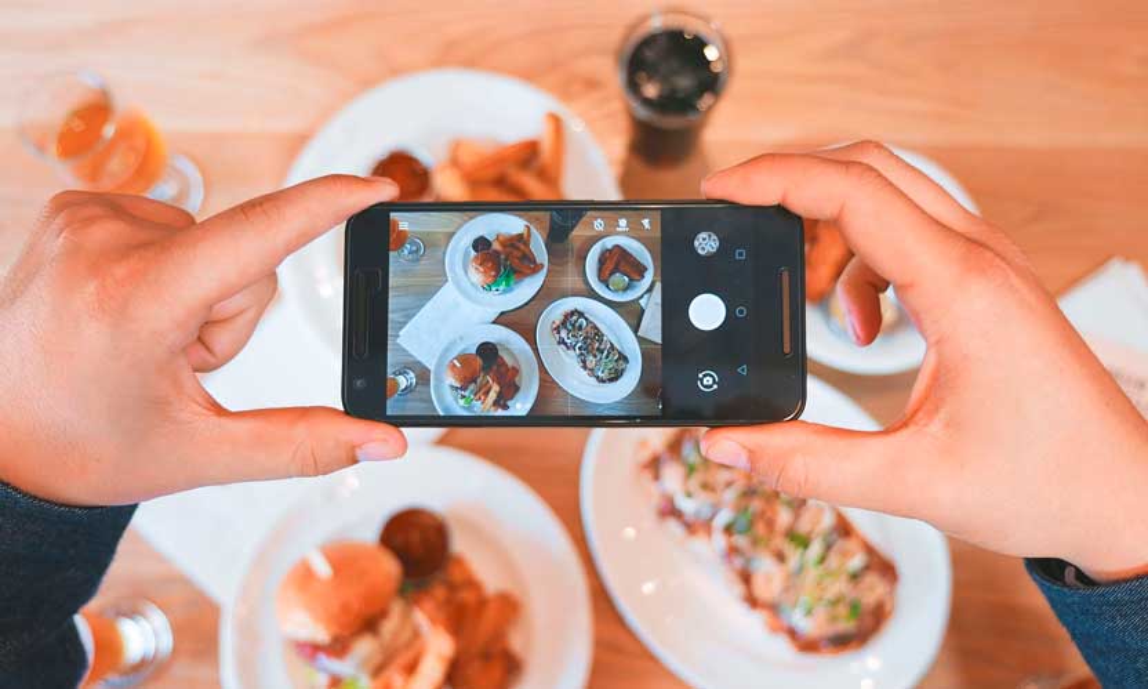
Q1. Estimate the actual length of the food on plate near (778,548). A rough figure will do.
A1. around 8 inches

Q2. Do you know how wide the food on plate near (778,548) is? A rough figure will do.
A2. around 3 inches

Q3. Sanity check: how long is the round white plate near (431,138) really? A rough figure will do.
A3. around 9 inches

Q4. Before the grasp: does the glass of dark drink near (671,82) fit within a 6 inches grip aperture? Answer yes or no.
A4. yes

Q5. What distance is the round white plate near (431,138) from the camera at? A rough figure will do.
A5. around 34 inches

